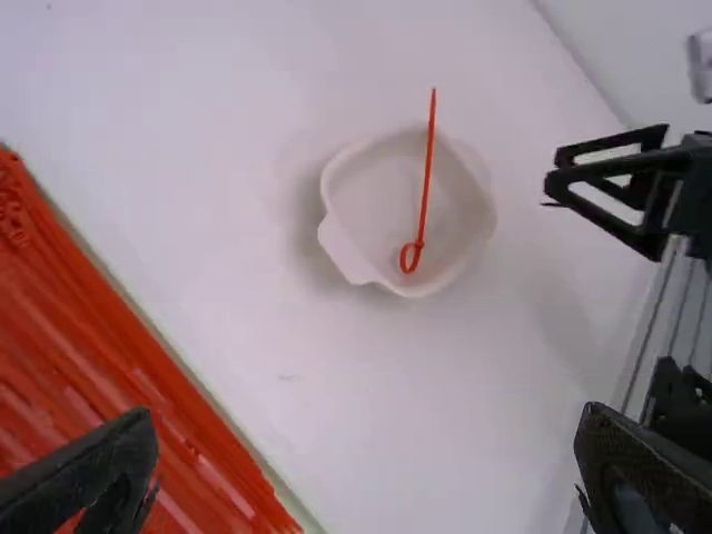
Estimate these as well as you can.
1. camera to the surface at x=102, y=463 distance pls
I need it in mm. Number only.
76
2. camera to the surface at x=535, y=369 distance pls
I need it in mm. Number only.
458
3. camera to the surface at x=614, y=43 distance pls
I need it in mm. Number only.
770
4. camera to the surface at x=101, y=310 distance pls
I need it in mm. Number only.
265
5. camera to the surface at x=675, y=462 distance pls
I need it in mm. Number only.
67
6. camera to the surface at x=617, y=367 distance pls
I need it in mm. Number only.
536
7. How far is the surface at x=101, y=310 from the surface at x=441, y=399? I need it in mm. Number only.
273
